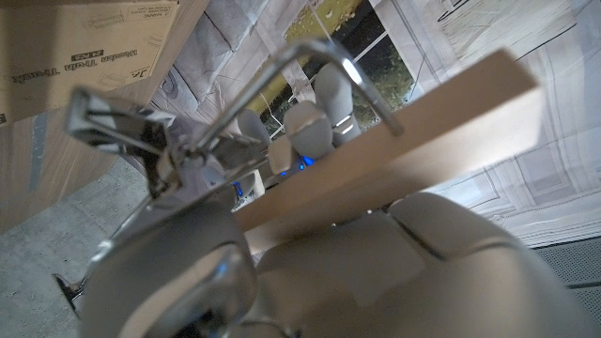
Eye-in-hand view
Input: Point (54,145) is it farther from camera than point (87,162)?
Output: No
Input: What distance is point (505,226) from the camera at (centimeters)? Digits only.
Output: 49.6
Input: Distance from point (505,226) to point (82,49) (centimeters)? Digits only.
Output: 79.9
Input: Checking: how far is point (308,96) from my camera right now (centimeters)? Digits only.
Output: 42.4
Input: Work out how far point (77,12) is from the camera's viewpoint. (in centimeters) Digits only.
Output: 17.7
